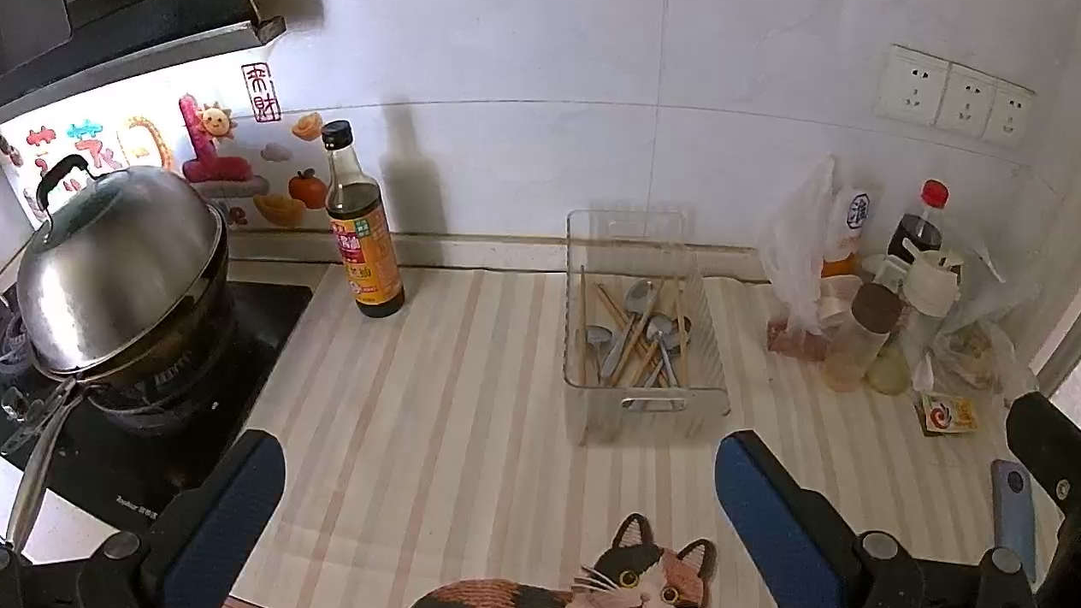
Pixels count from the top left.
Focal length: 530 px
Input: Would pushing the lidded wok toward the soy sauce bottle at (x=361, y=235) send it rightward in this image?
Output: yes
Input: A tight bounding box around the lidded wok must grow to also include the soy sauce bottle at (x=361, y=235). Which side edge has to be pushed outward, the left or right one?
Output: right
